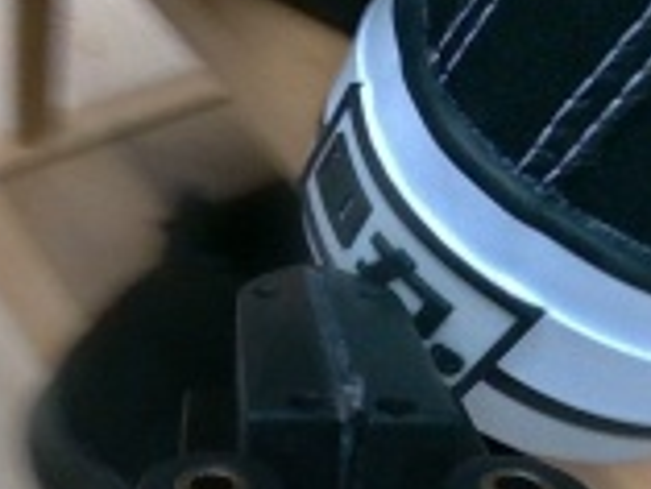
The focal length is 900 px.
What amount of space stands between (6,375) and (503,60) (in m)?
0.237

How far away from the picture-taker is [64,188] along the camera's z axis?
0.345 m

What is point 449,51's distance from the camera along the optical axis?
0.376ft

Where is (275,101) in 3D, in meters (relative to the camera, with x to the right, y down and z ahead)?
(-0.008, -0.022, 0.139)

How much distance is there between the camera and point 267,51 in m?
0.142

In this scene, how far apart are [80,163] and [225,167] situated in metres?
0.060

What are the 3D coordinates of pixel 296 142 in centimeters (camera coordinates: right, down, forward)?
(-0.5, -1.5, 13.8)

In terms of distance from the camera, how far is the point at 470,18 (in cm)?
11.4

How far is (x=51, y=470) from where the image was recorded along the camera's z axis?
244mm

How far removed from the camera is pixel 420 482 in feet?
0.263

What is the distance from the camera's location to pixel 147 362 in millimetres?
221

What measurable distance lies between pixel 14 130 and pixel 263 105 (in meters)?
0.232

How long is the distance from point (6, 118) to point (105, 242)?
77 mm

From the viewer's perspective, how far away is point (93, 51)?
40.4cm

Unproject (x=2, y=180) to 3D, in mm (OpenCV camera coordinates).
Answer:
(-125, -25, 338)

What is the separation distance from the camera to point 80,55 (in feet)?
1.313
